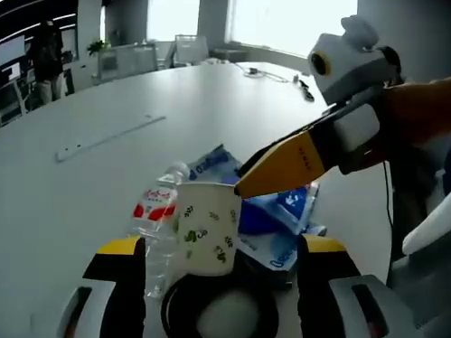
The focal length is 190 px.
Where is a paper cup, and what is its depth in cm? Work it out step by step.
Pixel: (209, 206)
Opposite edges: (178, 229), (237, 229)
Span in pixels = 237 − 178 = 59 px
True span ≈ 5.2 cm
Distance from the camera = focal length × true span / span in pixels = 190 × 5.2 / 59 = 16.7 cm
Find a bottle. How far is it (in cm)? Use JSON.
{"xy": [155, 210], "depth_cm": 17.8}
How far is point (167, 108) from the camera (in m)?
0.529
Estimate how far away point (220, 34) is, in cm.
240.3
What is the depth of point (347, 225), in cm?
23.2
